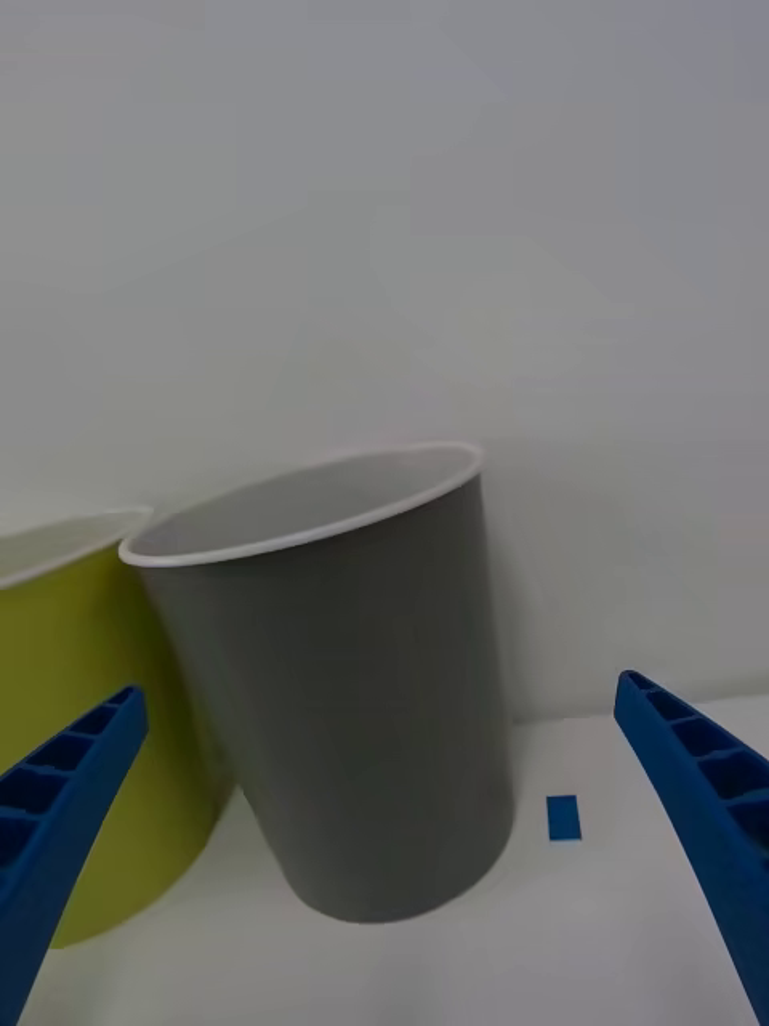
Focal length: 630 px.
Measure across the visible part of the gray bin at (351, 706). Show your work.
Real size ≈ 28.4 cm
Opposite edges: (290, 472), (428, 910)
Size in the image = √((428 - 290)² + (910 - 472)²) = 459 px
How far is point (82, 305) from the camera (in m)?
0.441
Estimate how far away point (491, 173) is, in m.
0.383
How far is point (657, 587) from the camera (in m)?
0.444
